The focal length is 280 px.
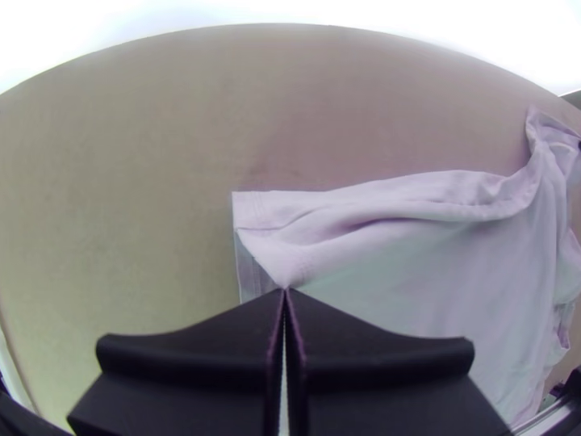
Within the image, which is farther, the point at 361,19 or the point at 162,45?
the point at 361,19

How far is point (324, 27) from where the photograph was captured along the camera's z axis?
0.225 metres

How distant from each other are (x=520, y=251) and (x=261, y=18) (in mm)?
396

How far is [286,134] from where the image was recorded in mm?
220

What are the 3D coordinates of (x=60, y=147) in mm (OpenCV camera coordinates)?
(-210, -67, 185)

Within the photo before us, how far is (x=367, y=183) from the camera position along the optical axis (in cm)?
23.1

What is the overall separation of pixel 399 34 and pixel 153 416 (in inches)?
13.52

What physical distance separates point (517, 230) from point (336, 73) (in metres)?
0.273

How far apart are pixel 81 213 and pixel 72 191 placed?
23mm

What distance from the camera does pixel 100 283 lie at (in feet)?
0.638

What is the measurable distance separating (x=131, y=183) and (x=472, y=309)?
1.166 feet

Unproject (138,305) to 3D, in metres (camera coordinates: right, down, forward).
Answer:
(-0.127, 0.073, 0.201)

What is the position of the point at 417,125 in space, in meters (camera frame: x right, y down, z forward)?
(0.124, -0.090, 0.242)

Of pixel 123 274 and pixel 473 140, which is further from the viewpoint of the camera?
pixel 473 140

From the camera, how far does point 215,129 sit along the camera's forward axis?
210 mm

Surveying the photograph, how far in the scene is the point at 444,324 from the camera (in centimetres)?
23.9

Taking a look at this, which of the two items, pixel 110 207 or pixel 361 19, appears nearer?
pixel 110 207

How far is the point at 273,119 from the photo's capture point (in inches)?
8.60

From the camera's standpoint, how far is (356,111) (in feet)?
0.757

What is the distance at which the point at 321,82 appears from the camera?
22.5 centimetres

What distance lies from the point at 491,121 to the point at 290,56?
25.1 centimetres
